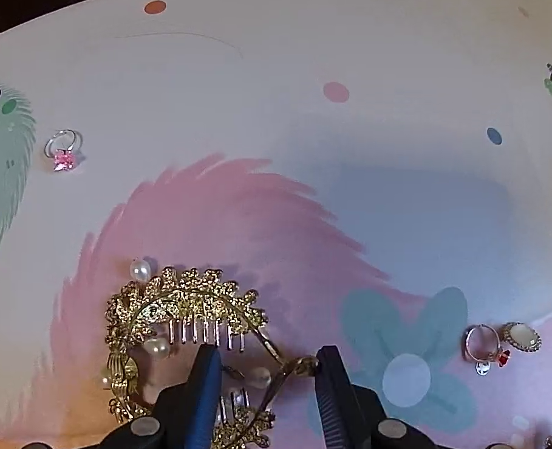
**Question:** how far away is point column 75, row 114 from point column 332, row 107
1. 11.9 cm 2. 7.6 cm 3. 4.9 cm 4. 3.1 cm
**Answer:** 1. 11.9 cm

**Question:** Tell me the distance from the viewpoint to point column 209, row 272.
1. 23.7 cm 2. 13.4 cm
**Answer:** 2. 13.4 cm

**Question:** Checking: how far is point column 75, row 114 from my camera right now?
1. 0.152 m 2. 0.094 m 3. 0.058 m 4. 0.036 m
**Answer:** 1. 0.152 m

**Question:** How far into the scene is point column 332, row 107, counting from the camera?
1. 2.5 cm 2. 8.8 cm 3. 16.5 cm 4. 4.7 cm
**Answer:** 3. 16.5 cm

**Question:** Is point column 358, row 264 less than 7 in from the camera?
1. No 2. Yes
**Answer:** 2. Yes

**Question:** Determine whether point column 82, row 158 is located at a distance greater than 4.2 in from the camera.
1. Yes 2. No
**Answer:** 1. Yes

